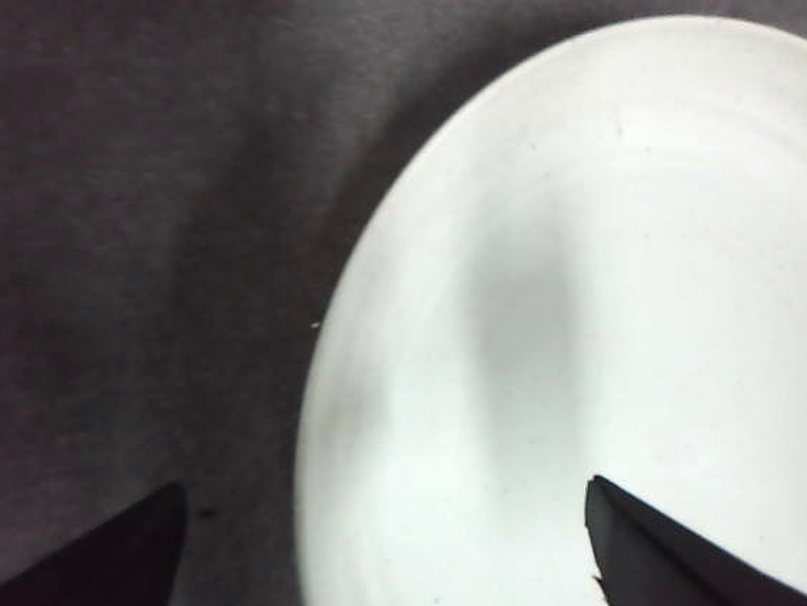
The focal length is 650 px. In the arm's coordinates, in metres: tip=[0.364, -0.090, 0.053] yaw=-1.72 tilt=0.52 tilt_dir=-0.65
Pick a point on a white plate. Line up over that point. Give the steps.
White plate: pixel (588, 287)
Going straight down, the gripper lands at: (369, 485)
Offset right in the picture ≈ 0.060 m
Offset up in the picture ≈ 0.046 m
Picture right, in the arm's axes = (cos(yaw), sin(yaw)) = (cos(-1.72), sin(-1.72)) = (-0.149, -0.989)
Picture up, in the arm's axes = (-sin(yaw), cos(yaw)) = (0.989, -0.149)
Move = offset right × picture right + offset up × picture up = 0.060 × (-0.149, -0.989) + 0.046 × (0.989, -0.149) = (0.037, -0.066) m
Goal = tip + move = (0.364, -0.090) + (0.037, -0.066) = (0.401, -0.156) m
Distance to move = √(0.037² + (-0.066)²) = 0.076 m
Lined up before moving (within 0.02 m)? 0.076 ≥ 0.02, so no
